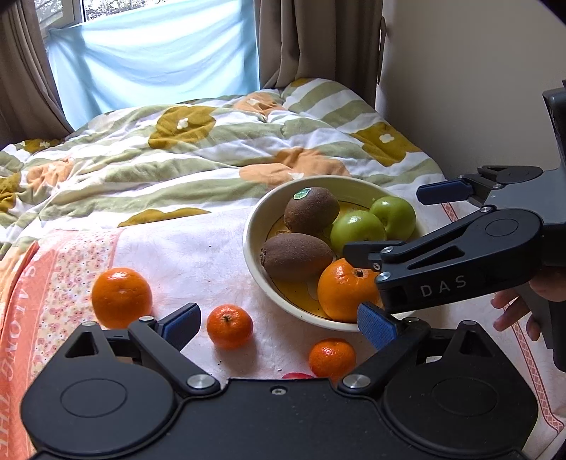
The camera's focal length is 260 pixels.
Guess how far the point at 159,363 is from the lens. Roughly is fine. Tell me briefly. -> Close to 7 centimetres.
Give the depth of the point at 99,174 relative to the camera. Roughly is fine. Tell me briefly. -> 66 centimetres, roughly.
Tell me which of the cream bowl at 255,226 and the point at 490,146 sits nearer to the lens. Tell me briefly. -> I'd say the cream bowl at 255,226.
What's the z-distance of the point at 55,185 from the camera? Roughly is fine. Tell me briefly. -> Depth: 67 centimetres.
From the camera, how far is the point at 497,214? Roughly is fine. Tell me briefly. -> Its depth is about 11 centimetres.
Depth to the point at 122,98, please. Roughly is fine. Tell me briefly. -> The depth is 110 centimetres.
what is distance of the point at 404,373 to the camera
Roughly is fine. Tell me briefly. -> About 6 centimetres.
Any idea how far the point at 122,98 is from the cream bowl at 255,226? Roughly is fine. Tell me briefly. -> It comes to 143 centimetres.
